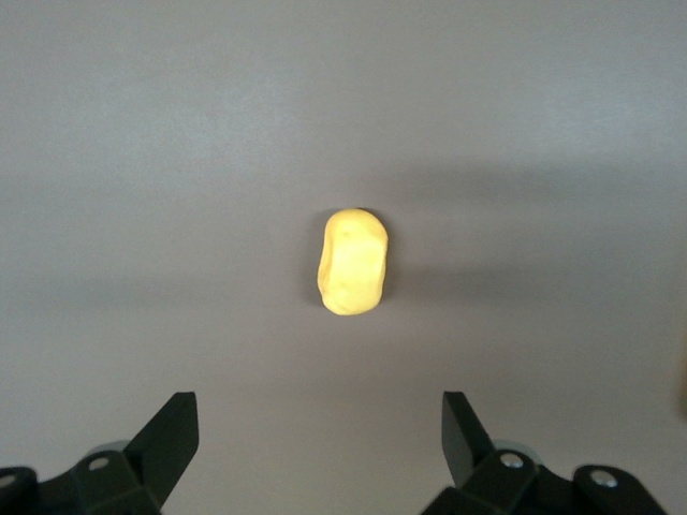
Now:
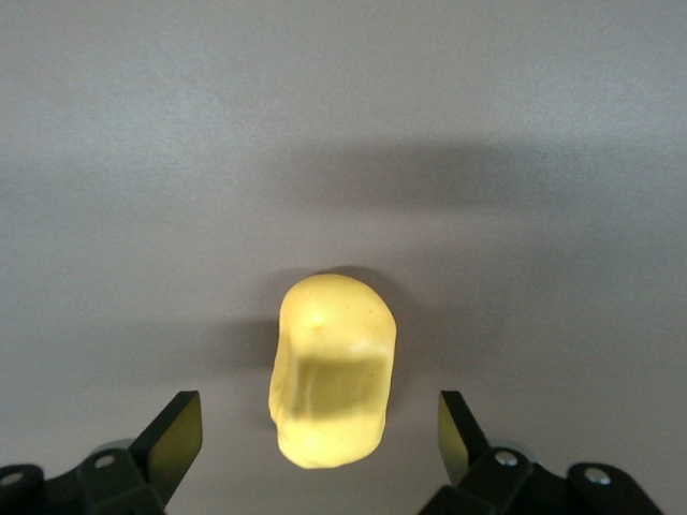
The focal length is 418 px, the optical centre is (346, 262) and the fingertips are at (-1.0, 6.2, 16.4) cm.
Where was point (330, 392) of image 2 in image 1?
[353, 267]
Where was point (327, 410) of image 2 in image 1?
[351, 277]
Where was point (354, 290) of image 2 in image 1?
[366, 215]
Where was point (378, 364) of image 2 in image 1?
[377, 251]
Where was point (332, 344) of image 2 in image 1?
[354, 242]
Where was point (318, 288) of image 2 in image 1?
[347, 213]
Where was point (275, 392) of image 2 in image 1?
[322, 273]
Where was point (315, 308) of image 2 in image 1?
[345, 223]
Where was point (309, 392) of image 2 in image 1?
[342, 267]
